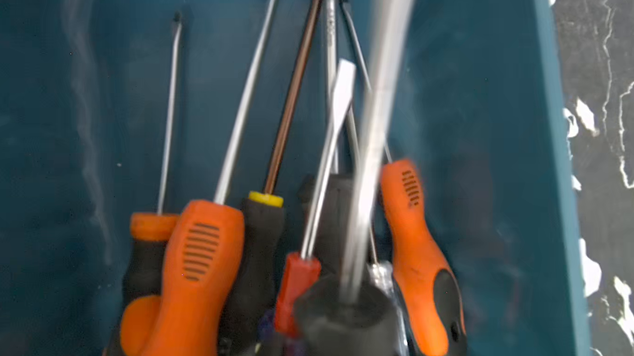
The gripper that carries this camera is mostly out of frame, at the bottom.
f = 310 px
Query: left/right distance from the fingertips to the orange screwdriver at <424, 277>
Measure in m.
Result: right: 0.038 metres
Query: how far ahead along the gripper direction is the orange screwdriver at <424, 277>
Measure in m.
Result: 0.031 metres
